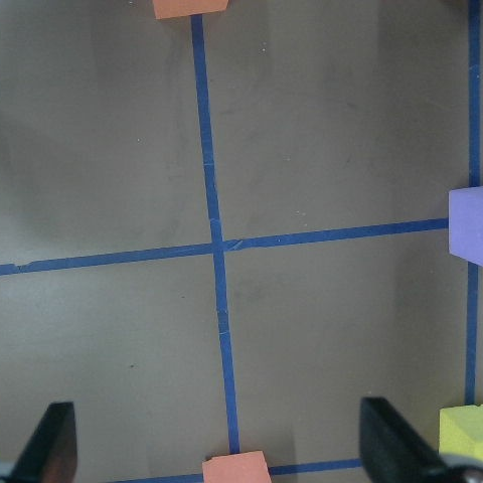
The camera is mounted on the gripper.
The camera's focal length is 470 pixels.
- Looking at the image, how far left or right of the fingertips is the block at (246, 467), in m?
- About 0.051m right, I think.
- In the wrist camera, up or down from the end effector centerline, how far is the block at (246, 467), in m?
- Offset is 0.191m down.
